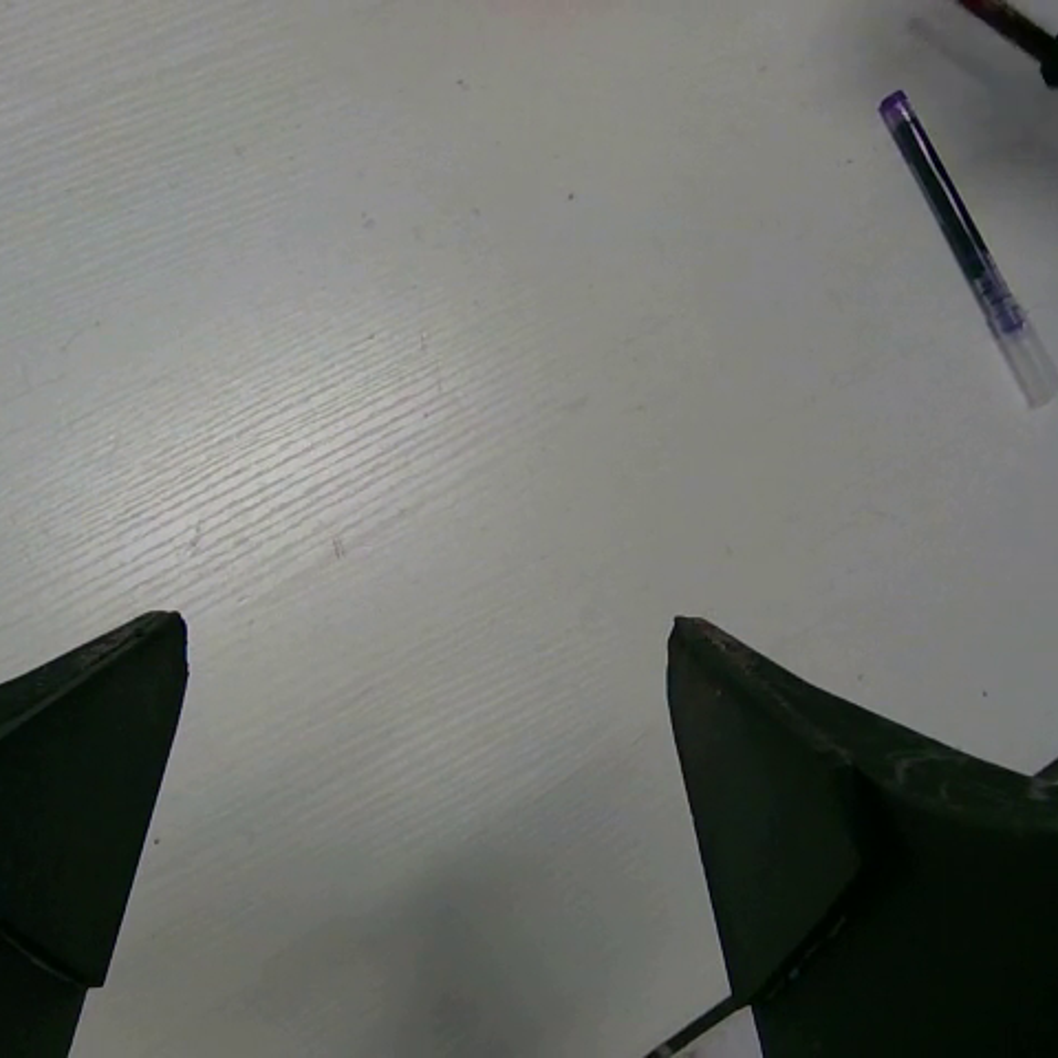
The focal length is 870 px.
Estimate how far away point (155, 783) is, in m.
0.137
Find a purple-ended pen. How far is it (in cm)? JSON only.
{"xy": [1006, 318], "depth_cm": 35.3}
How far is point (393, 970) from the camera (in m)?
0.282
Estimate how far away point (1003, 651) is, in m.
0.333
